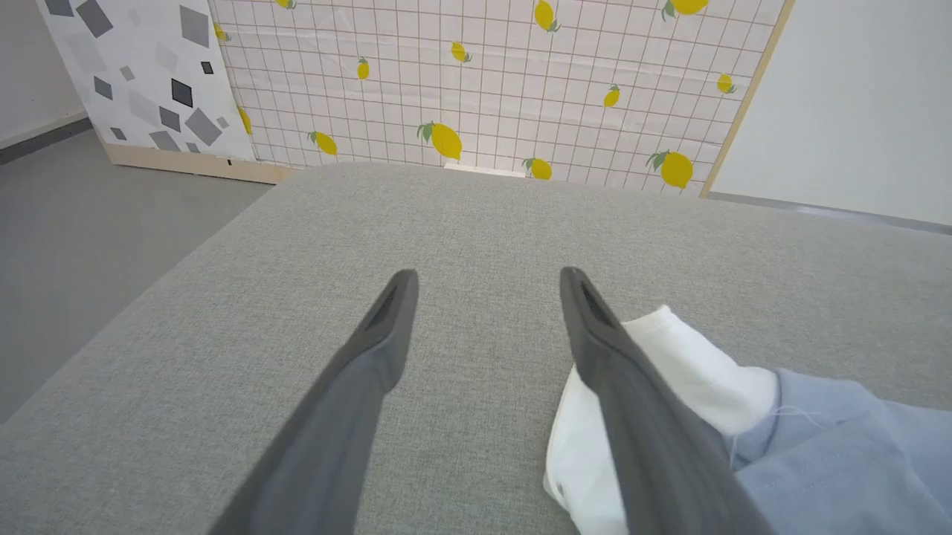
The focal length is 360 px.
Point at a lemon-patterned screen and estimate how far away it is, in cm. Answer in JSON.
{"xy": [483, 81], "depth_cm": 84.4}
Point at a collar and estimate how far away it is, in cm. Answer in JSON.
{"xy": [692, 363], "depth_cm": 17.4}
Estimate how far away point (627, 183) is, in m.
0.941
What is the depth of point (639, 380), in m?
0.068
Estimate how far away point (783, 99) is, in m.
0.917
